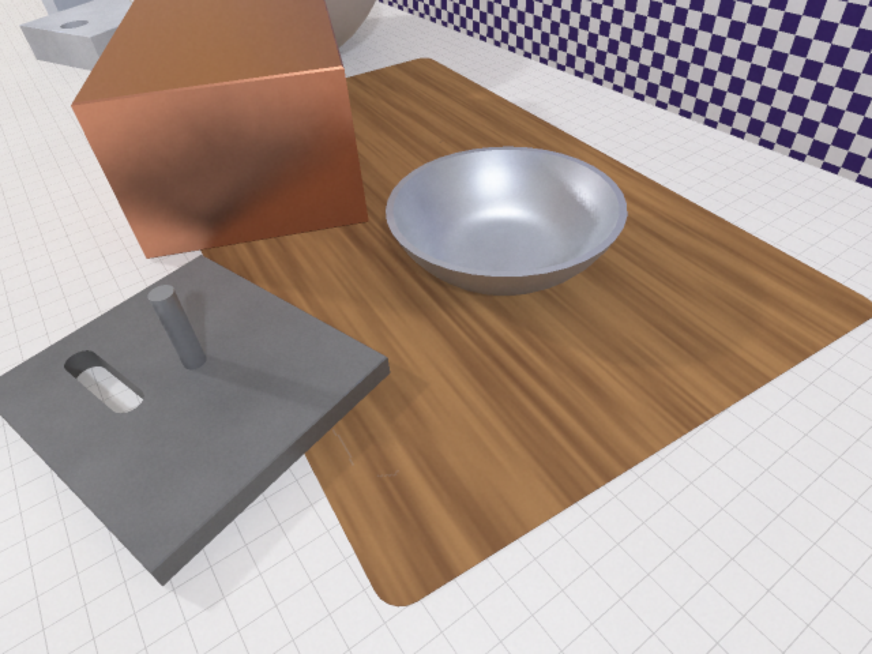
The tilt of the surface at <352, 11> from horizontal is 60°.
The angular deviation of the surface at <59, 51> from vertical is 0°.
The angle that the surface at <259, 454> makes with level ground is 0°.
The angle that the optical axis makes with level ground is 43°.
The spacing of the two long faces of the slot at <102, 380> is 0.01 meters.
